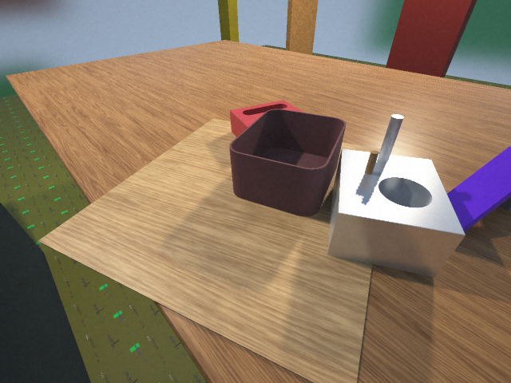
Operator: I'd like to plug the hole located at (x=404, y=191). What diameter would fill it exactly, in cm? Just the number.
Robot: 5.2
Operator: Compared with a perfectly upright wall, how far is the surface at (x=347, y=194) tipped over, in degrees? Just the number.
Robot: 90
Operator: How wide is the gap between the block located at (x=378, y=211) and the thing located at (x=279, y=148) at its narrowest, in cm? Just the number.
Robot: 0.6
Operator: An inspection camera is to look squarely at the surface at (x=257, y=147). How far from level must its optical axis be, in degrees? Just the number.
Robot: 0
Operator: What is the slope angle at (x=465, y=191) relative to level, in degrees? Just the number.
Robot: 27
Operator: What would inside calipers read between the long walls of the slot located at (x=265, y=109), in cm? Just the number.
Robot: 2.7
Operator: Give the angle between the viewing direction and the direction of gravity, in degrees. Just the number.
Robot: 51
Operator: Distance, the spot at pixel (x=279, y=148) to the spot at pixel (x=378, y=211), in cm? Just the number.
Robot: 25.8
